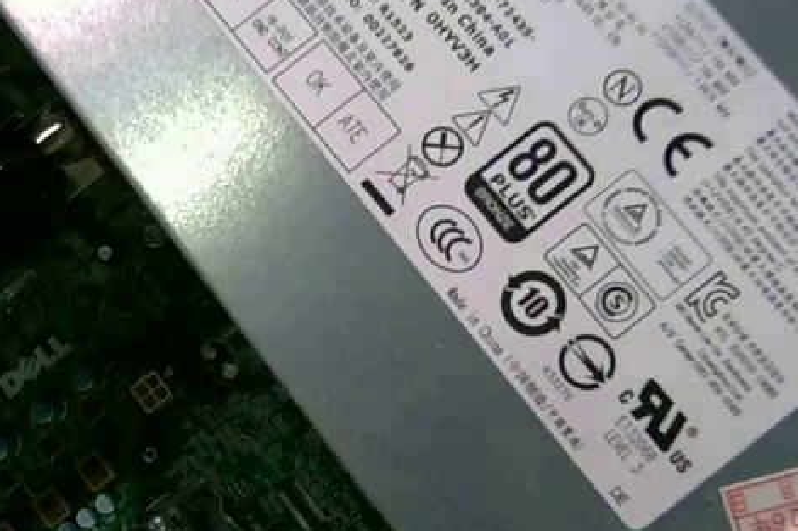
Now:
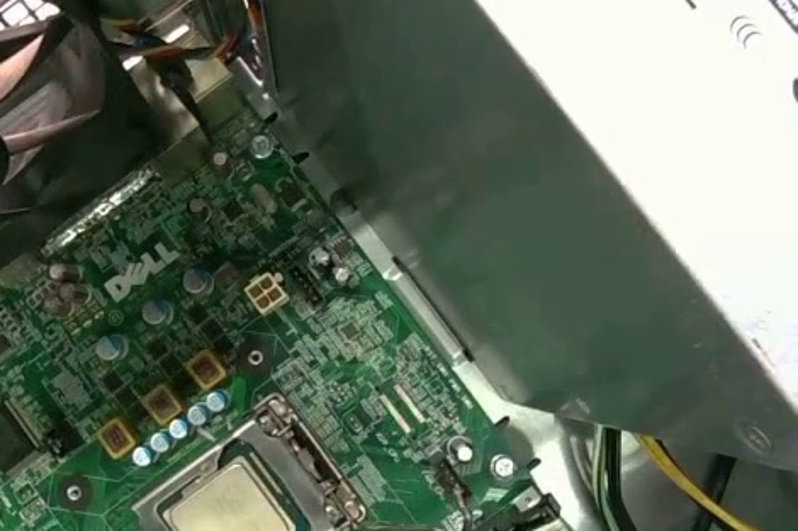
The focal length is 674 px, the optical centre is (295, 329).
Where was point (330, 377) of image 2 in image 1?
[226, 474]
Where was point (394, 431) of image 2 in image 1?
out of view
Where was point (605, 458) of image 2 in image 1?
out of view
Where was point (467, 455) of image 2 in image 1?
out of view
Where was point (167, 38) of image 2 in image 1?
[38, 137]
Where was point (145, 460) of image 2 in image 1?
out of view
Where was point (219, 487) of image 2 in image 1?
out of view
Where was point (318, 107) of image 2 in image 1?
hidden
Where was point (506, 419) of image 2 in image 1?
hidden
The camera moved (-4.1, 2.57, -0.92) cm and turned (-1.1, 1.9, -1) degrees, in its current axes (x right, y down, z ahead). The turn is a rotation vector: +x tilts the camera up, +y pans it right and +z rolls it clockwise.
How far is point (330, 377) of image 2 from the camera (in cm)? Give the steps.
Match in image 1: (226, 474)
Lens distortion: small
Corrected for the turn = (226, 474) rotated by (1.1, -1.9, 1) degrees = (201, 460)
Shift in x = 201 - 330 = -129 px
Pixels from centre = 201 - 295 = -94 px
Depth = (focal length × move right - pixels from centre × move ahead) / shift = (674 × (-4.1) - (-94) × (-0.92)) / (-129) = (-2763.4 - 86.48) / (-129) = -2849.88 / (-129) = 22.1 cm
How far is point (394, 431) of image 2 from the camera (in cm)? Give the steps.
Match in image 1: out of view, so can't triangulate
Depth by eye ≈ 22.1 cm
